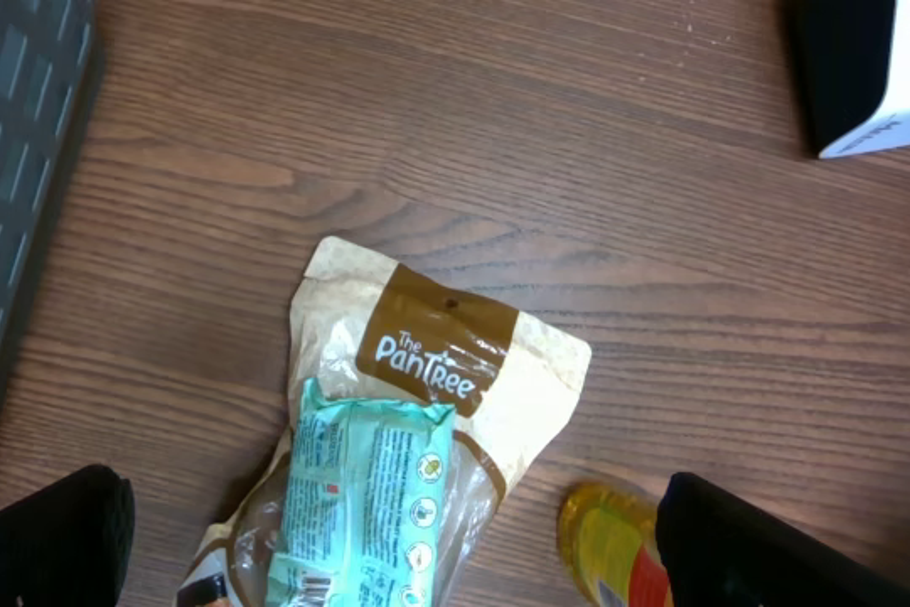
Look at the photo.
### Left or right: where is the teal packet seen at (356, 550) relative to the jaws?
My answer: left.

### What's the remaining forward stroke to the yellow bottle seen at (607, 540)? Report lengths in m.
0.110 metres along the approach axis.

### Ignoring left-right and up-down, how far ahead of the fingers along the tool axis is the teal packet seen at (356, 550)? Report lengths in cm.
That'd be 10.0 centimetres.

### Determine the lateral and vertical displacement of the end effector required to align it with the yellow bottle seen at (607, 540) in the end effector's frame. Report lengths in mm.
Shift 104 millimetres to the right and 139 millimetres down.

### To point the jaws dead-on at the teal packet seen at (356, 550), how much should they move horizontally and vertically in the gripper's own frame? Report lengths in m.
The in-plane displacement from the gripper axis to the teal packet seen at (356, 550) amounts to 0.013 metres to the left and 0.134 metres down.

